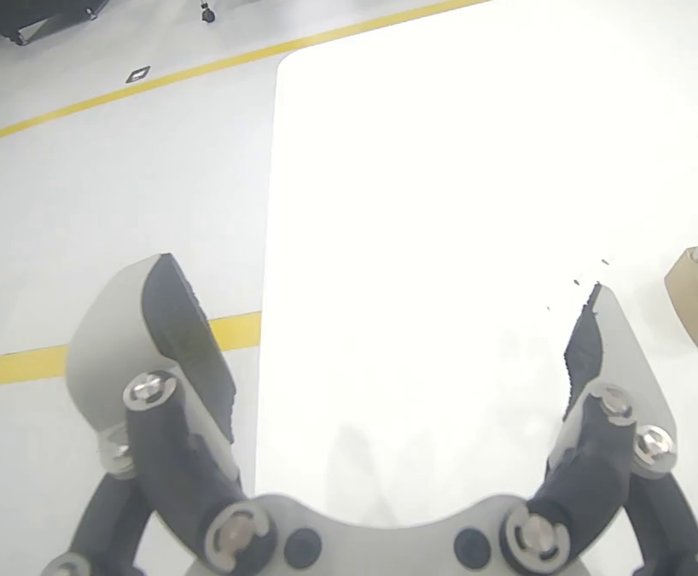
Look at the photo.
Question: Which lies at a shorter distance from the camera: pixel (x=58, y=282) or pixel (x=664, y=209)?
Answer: pixel (x=664, y=209)

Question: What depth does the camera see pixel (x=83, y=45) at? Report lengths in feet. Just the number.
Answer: 9.0

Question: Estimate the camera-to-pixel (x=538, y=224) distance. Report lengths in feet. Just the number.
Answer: 0.9

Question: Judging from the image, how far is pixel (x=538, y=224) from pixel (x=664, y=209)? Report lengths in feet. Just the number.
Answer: 0.3

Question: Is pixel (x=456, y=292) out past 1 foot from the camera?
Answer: No

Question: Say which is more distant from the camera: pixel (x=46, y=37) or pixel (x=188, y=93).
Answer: pixel (x=46, y=37)

